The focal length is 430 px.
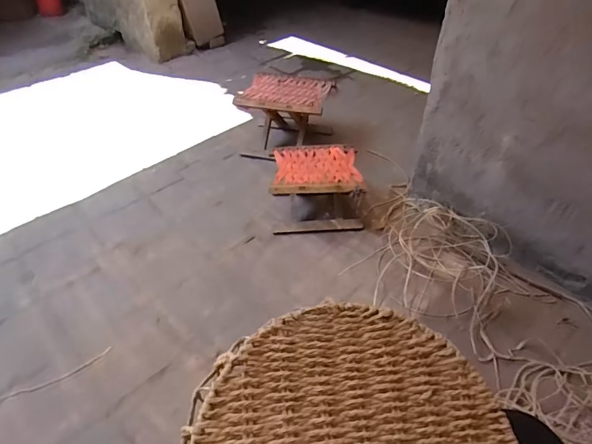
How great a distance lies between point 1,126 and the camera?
2.153 meters

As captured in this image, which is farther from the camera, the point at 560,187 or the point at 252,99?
the point at 252,99

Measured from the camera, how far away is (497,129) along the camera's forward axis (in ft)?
3.682

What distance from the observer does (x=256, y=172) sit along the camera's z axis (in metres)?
1.595

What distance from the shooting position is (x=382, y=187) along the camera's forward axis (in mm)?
1595

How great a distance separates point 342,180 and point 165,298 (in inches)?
24.16

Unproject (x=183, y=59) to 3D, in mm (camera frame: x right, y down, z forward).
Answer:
(-651, -939, 2457)

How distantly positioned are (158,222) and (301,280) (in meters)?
0.538

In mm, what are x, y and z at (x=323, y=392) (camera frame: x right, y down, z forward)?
(24, 148, 371)

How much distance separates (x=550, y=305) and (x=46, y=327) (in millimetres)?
1354

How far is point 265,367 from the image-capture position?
371 mm

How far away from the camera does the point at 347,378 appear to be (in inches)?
14.99

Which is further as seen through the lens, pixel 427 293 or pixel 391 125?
pixel 391 125

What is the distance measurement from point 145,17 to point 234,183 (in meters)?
1.363

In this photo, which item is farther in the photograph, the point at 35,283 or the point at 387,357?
the point at 35,283

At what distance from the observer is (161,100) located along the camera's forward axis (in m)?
2.257

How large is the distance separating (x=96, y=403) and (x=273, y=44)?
237.2 cm

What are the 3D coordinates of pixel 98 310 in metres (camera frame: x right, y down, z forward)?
(-0.536, 0.240, 1.156)

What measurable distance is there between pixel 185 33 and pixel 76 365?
81.88 inches

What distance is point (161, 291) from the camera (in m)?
1.211

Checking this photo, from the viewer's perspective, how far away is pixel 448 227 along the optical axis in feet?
4.595

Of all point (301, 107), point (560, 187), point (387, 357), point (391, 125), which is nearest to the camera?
point (387, 357)

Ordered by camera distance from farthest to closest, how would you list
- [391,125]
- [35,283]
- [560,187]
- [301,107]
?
[391,125] → [301,107] → [35,283] → [560,187]
